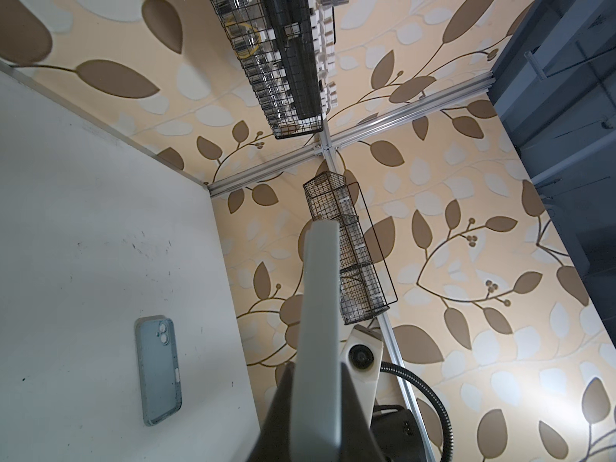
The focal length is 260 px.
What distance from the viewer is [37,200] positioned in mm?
355

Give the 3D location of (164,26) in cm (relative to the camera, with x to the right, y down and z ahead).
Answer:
(-22.2, -29.9, 40.7)

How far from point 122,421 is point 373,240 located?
0.651 meters

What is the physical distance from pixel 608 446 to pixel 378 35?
103.2cm

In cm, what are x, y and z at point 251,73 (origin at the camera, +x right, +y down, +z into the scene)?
(-7.1, -18.7, 32.8)

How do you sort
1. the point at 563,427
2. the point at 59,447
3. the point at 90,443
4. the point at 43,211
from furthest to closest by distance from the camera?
the point at 563,427, the point at 43,211, the point at 90,443, the point at 59,447

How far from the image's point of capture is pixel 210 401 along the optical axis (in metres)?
0.545

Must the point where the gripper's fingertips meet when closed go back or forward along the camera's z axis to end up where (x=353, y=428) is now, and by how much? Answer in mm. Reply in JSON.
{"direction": "back", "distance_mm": 32}

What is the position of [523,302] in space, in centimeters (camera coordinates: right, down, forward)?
(57.7, 17.9, 67.1)

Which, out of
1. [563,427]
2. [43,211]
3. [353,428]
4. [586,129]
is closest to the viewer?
[353,428]

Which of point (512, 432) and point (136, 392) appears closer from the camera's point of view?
point (136, 392)

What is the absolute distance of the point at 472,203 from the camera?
2.434ft

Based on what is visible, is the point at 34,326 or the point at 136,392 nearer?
the point at 34,326

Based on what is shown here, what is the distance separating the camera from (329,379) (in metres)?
0.065

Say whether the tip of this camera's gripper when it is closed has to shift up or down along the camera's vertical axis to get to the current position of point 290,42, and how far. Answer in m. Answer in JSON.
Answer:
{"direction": "up", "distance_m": 0.257}

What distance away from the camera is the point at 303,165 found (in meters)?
0.872

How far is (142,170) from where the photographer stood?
1.873ft

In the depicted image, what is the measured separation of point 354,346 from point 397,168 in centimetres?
66.2

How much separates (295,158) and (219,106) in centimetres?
31.1

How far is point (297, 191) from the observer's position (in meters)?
0.861

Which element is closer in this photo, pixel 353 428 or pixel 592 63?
pixel 353 428

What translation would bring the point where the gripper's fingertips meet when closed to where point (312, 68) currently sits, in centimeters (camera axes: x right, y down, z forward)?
(0.4, -25.1, 24.4)

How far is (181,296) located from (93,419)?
9.70 inches

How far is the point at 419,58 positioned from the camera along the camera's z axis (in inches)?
24.73

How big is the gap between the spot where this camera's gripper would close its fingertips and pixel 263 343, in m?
0.764

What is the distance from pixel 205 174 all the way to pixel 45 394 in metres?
0.619

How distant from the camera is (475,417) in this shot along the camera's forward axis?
650 millimetres
